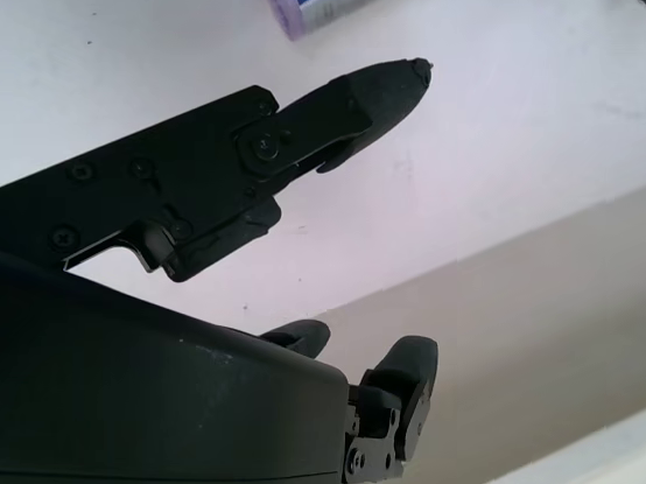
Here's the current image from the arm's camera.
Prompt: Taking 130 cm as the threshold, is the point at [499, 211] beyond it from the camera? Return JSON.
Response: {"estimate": false}

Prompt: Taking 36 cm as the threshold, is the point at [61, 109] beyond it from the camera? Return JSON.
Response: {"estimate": false}

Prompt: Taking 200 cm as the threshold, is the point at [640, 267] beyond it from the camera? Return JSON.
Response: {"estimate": false}

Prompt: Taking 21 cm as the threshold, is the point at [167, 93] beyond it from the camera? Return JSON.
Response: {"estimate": true}

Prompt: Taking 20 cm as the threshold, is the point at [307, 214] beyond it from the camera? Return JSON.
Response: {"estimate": true}

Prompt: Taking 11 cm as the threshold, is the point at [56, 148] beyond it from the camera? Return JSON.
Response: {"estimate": true}

